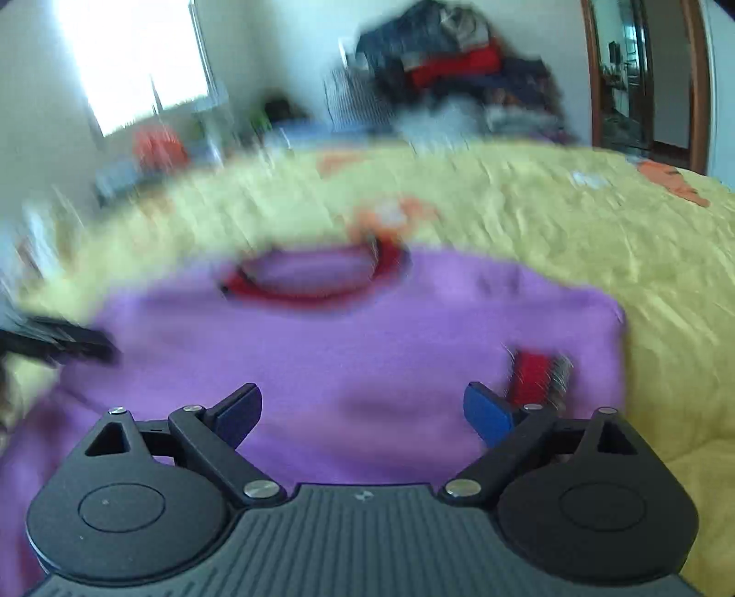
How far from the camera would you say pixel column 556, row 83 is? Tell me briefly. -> Pixel column 556, row 83 sits about 153.9 cm away.
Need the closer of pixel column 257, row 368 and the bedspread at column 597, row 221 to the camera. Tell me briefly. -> pixel column 257, row 368
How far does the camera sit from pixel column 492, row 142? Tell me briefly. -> Roughly 53.7 cm from the viewpoint.
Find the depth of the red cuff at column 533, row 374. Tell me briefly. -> The red cuff at column 533, row 374 sits about 14.9 cm away.
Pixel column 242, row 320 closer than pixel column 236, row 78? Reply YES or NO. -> YES
